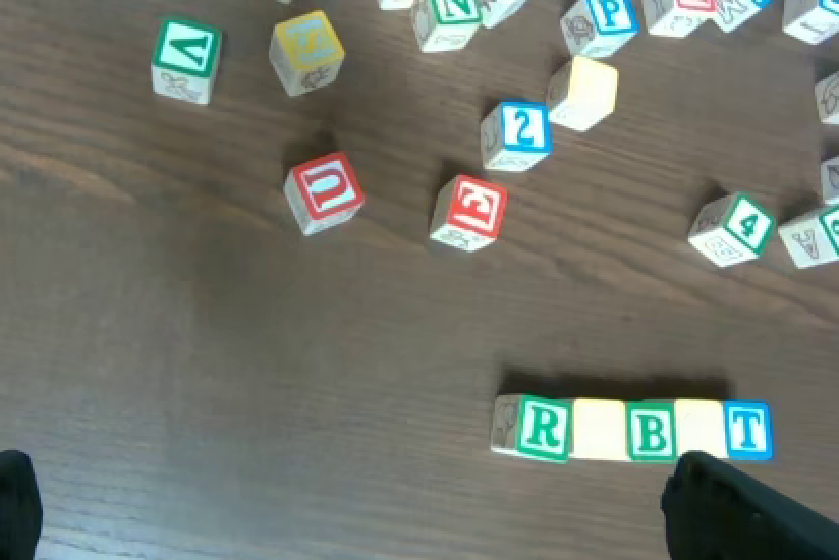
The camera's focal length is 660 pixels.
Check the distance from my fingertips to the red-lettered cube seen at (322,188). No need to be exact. approximately 0.25 m
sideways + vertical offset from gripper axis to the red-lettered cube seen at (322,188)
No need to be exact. left 0.01 m and down 0.04 m
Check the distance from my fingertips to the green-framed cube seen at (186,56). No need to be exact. approximately 0.29 m
